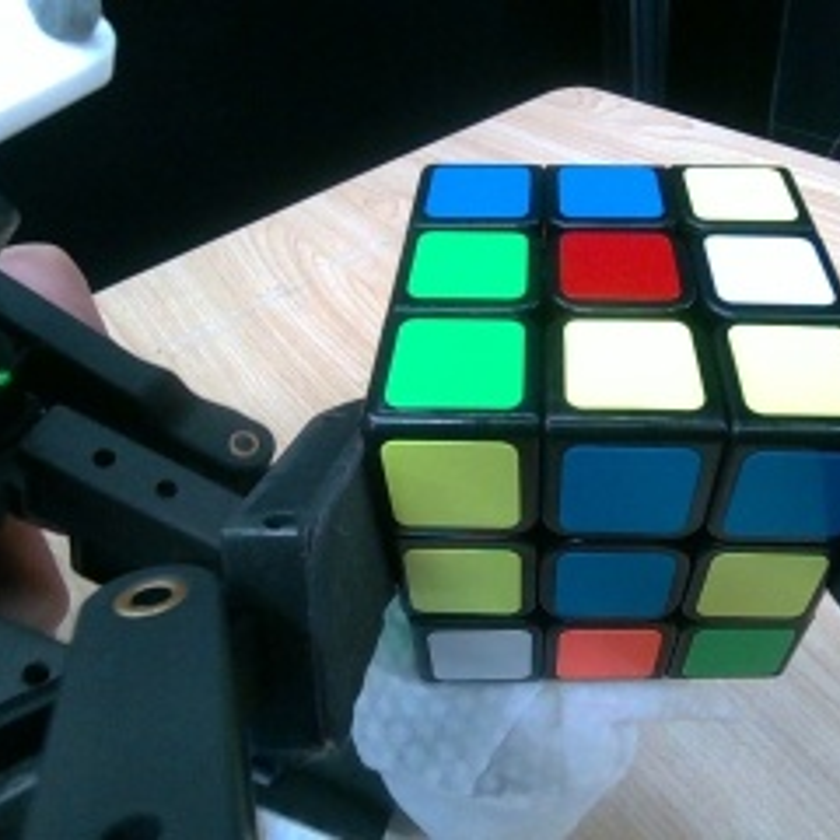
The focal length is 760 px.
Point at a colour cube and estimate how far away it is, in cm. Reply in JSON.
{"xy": [635, 435], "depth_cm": 7.1}
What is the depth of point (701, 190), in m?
0.096
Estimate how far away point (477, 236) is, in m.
0.091
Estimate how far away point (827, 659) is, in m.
0.209
